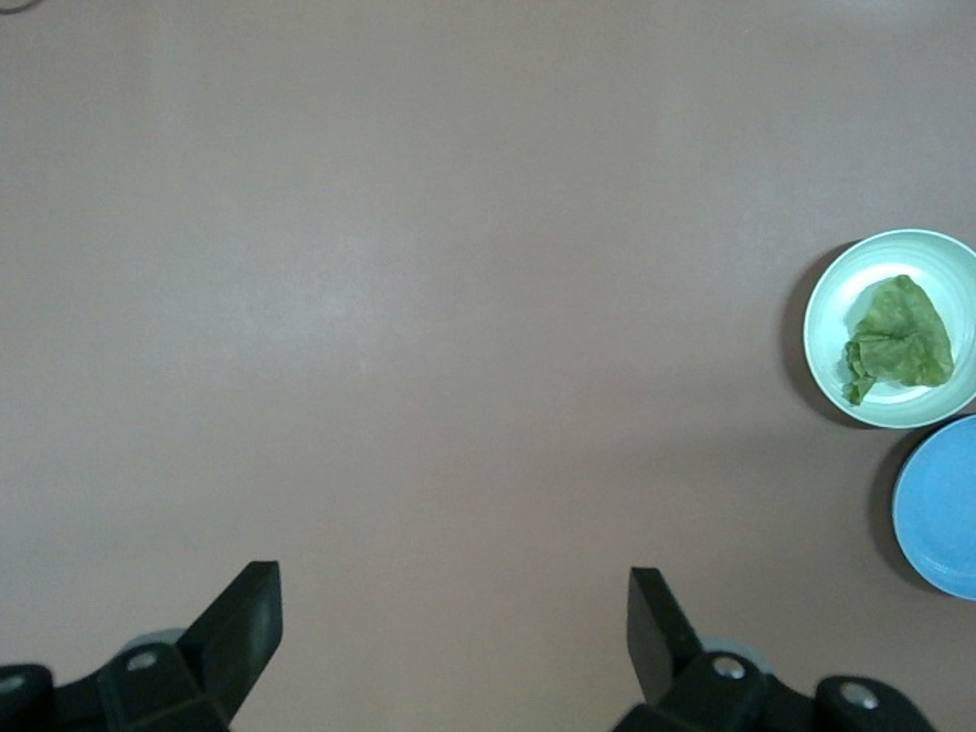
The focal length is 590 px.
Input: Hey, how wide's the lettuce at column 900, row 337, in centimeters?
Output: 9.4 centimeters.
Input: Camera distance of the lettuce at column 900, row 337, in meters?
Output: 0.586 meters.
